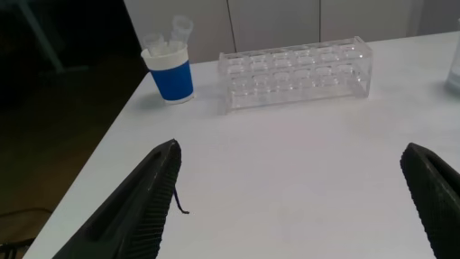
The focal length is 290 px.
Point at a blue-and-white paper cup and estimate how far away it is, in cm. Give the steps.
Pixel: (167, 66)
Edges: (164, 55), (172, 103)
Size in the image = √((172 - 164)² + (103 - 55)²) = 49 px
Actual size ≈ 8.5 cm
Depth = focal length × actual size / size in the image = 290 × 8.5 / 49 = 50.3 cm
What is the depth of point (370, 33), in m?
1.17
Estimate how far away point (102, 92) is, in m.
2.51
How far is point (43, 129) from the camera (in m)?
2.14
